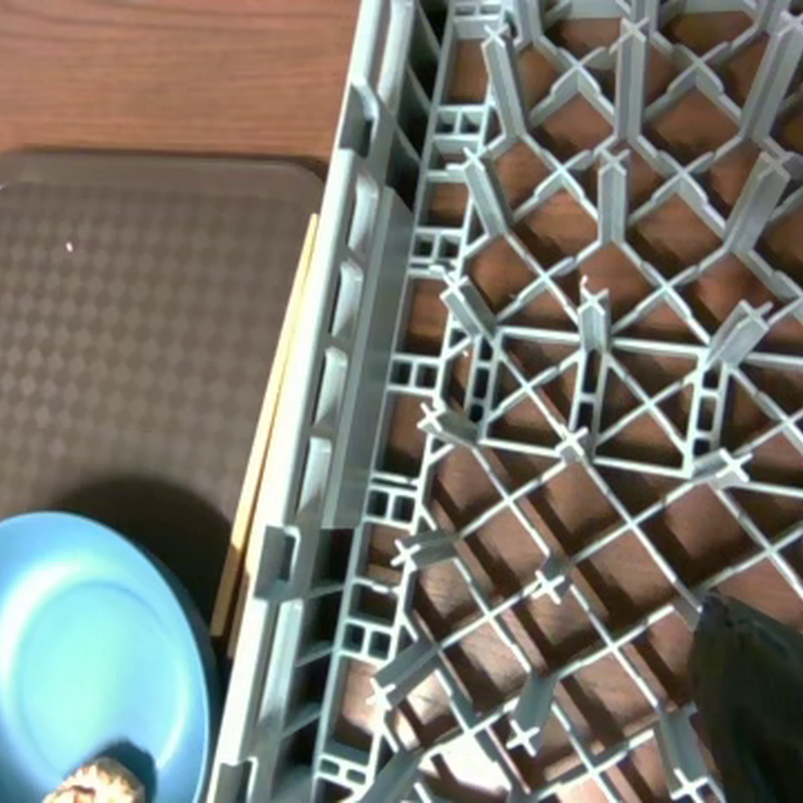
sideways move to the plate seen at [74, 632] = Left 5.8 inches.
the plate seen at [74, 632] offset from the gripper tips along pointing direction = 10.1 inches.
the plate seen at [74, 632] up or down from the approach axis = Down.
